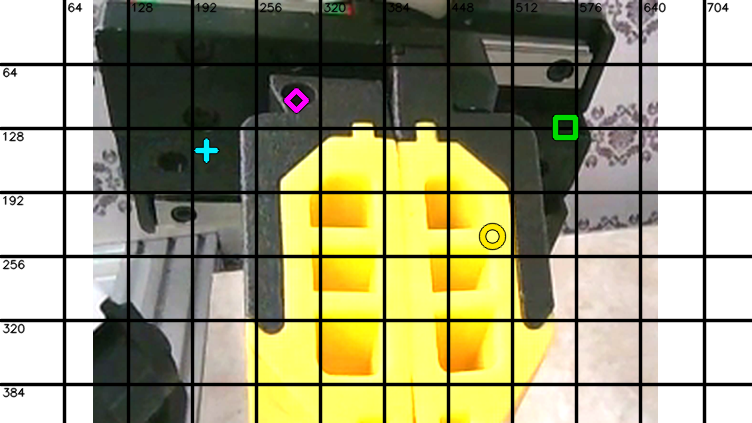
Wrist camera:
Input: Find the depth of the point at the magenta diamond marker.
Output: 14.3 cm
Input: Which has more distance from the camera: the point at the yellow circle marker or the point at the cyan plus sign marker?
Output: the point at the cyan plus sign marker
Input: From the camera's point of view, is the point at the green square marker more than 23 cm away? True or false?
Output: false
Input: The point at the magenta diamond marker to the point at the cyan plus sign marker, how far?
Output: 2.6 cm
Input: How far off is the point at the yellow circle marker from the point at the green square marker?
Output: 5.8 cm
